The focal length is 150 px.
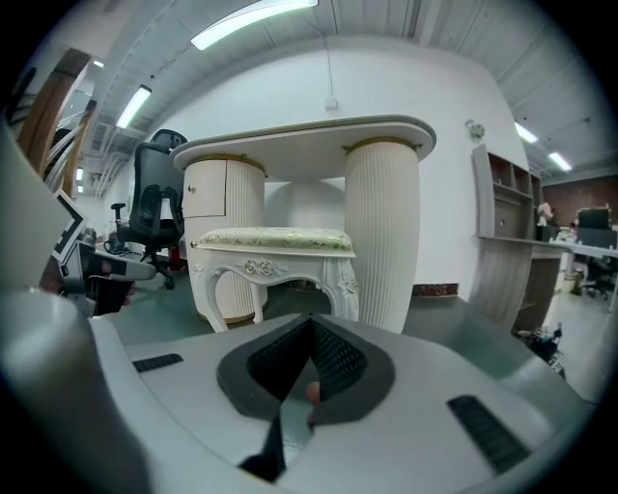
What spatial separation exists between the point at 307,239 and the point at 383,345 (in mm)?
194

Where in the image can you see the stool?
[275,238]

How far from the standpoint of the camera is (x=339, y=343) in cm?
7.5

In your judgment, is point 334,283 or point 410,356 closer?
point 410,356

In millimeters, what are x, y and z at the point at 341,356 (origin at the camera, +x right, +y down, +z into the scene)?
(18, 64, 72)

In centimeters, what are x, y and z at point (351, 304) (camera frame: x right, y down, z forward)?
(7.0, 10.1, 23.7)

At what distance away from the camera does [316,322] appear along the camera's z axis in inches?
3.79

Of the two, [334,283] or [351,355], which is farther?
[334,283]

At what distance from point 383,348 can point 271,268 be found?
22.9 centimetres

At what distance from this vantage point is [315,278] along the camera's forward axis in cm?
24.7

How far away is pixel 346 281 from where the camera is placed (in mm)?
235

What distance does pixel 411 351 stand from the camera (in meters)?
0.054

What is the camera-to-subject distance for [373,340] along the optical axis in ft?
0.231

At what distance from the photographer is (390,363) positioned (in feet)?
0.159

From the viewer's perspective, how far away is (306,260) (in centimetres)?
25.1

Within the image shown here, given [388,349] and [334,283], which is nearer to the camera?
[388,349]

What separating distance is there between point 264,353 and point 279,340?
0.013 metres

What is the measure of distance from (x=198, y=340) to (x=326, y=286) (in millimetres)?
202
